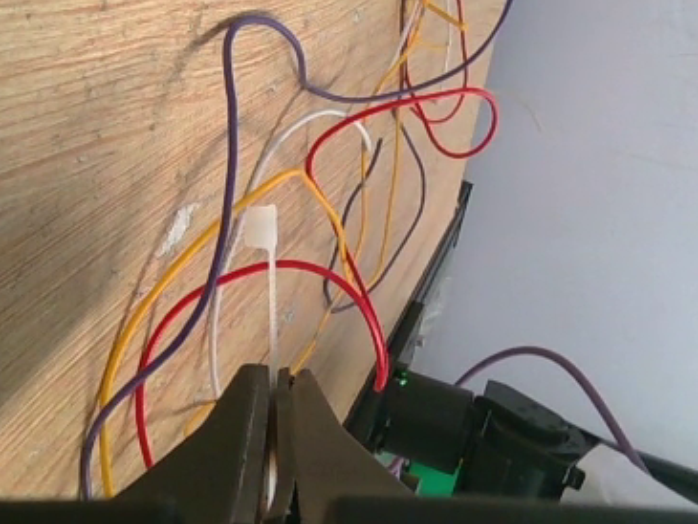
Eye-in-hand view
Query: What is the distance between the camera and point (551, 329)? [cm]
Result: 83.9 cm.
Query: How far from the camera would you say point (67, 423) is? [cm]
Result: 14.6 cm.
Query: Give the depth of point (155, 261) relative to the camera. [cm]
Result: 16.5 cm.
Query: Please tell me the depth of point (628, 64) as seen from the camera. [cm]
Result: 69.1 cm.
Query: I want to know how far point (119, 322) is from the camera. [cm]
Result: 15.5 cm.
